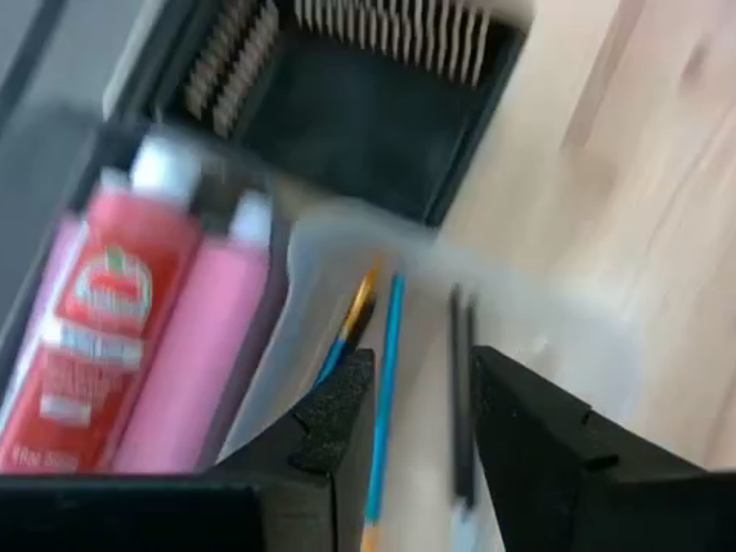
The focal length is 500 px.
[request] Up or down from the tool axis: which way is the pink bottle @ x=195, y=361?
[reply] Down
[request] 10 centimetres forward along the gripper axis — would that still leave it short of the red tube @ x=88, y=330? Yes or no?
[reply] No
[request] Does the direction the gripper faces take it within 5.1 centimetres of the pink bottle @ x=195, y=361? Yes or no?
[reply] No
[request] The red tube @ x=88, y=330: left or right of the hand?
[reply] Left
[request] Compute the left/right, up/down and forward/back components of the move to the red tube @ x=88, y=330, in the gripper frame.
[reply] Left by 12.9 centimetres / down by 3.3 centimetres / forward by 8.6 centimetres
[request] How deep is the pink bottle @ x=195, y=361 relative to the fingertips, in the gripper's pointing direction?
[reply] 10.2 centimetres
